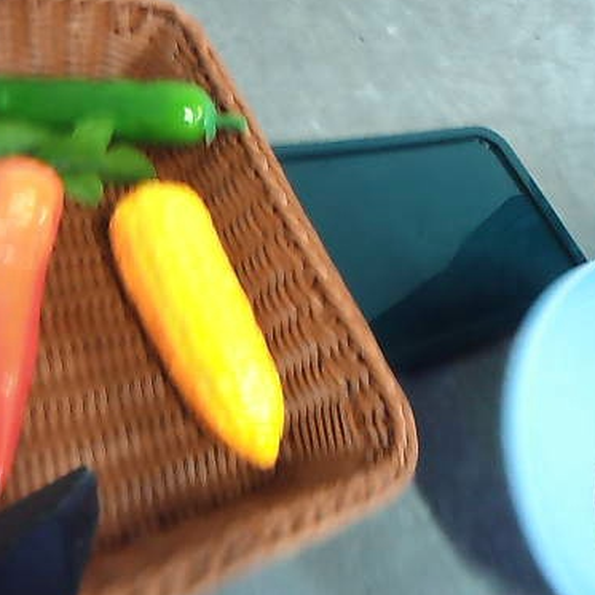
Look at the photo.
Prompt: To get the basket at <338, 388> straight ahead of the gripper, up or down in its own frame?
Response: down

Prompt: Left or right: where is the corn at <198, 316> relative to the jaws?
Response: left

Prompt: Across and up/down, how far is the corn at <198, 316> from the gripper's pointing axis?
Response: 2.6 inches to the left, then 1.7 inches down

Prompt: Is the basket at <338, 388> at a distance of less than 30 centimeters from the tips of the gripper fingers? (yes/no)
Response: yes

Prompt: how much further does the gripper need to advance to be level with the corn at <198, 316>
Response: 7.4 inches

